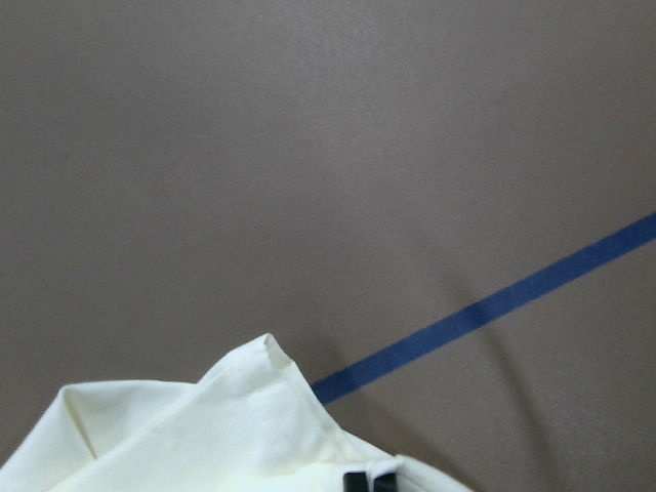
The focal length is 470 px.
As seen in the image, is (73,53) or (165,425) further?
(73,53)

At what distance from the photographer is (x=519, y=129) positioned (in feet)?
0.67

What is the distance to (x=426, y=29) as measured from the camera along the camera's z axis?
209 millimetres

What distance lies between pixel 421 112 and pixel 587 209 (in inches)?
3.24

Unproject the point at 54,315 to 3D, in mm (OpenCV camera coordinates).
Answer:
(-117, 30, 202)

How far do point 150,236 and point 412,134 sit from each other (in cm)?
12.1

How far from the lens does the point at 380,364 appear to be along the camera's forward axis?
0.651 ft

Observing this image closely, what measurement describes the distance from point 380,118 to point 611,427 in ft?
0.53

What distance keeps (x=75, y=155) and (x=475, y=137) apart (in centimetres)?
17.4

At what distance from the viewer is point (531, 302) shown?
0.20 m

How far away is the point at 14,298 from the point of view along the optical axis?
0.20 metres

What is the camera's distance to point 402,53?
208mm

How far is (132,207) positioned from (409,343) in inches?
5.20

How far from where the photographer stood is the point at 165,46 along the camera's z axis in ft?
0.69

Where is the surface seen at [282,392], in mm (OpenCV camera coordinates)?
(-19, 59, 188)

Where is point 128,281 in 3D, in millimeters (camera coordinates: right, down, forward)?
(-86, 16, 203)

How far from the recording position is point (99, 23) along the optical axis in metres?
0.21

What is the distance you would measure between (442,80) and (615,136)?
79 mm

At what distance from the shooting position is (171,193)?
0.20 metres
